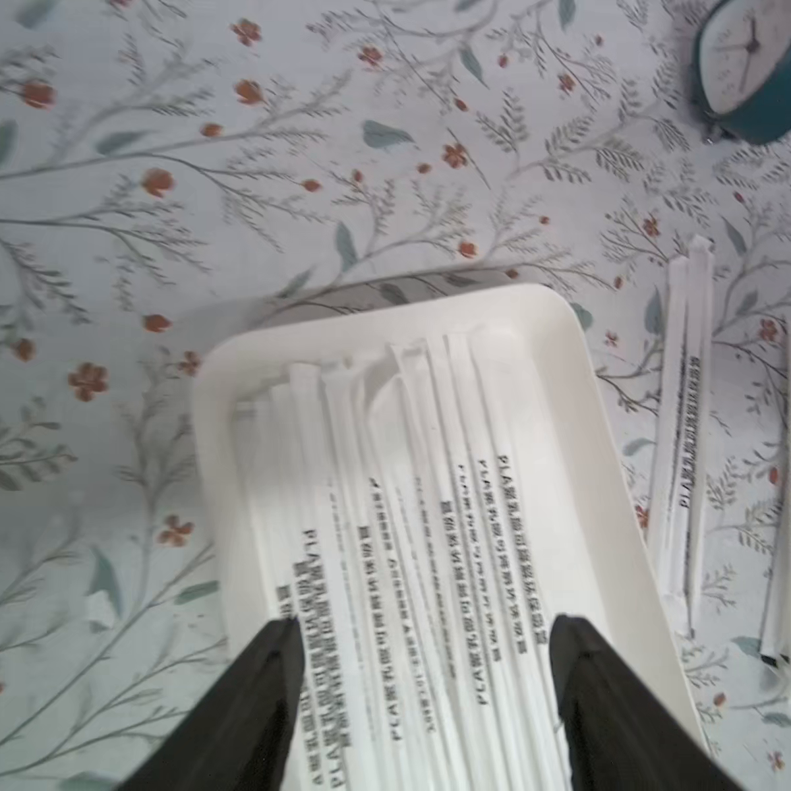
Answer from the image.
On which side, left or right, of the fingers is the teal alarm clock?
Looks like right.
What advance is still needed to bring the fingertips level with the teal alarm clock?
I'd say 28.2 cm.
